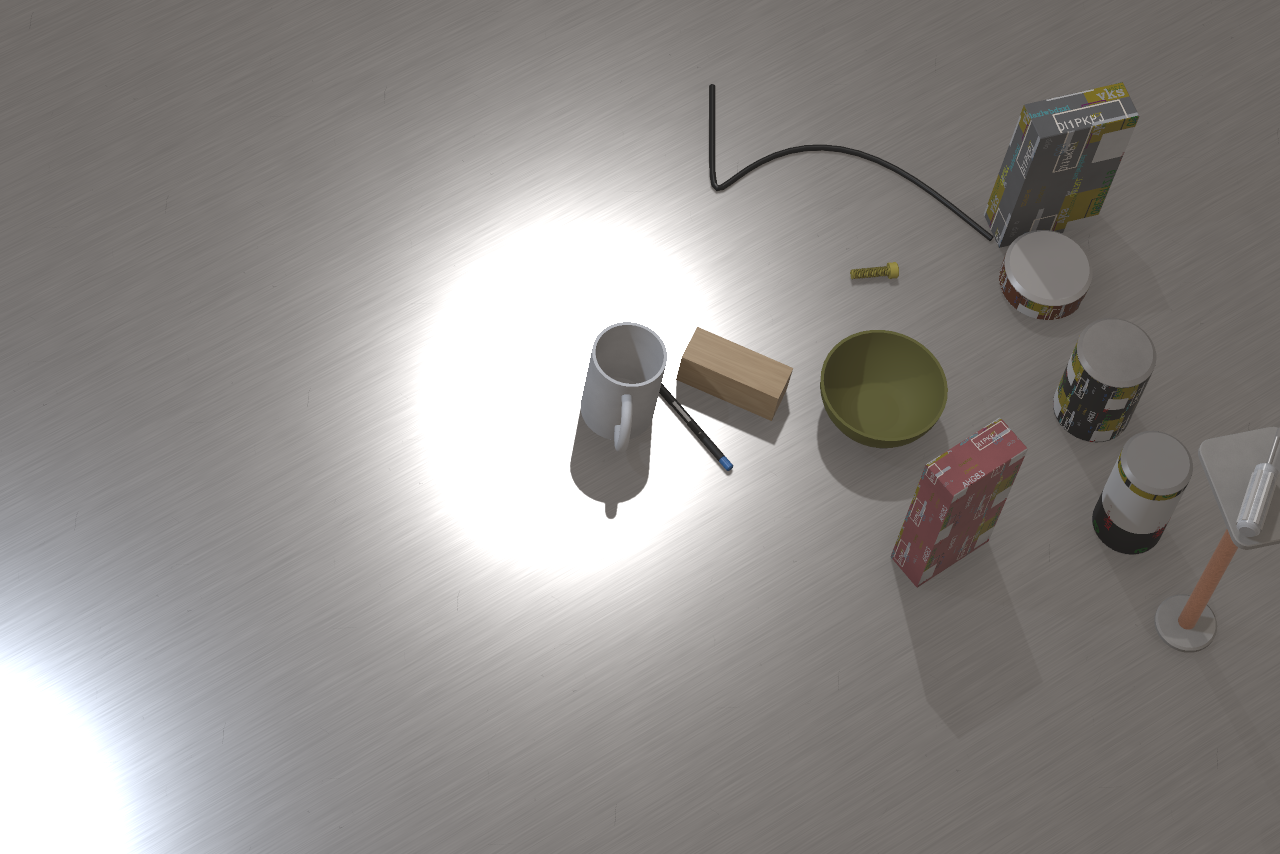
How wide is the bowl, for grasping purposes? I need it in m. Just the number. 0.12
Compute the real length of the mug. I need it in m. Just the number. 0.11
will need to grip the mug, how wide is it
I need it in m. Just the number. 0.07
Need depth of the bowl from the camera. I need it in m. Just the number. 3.45
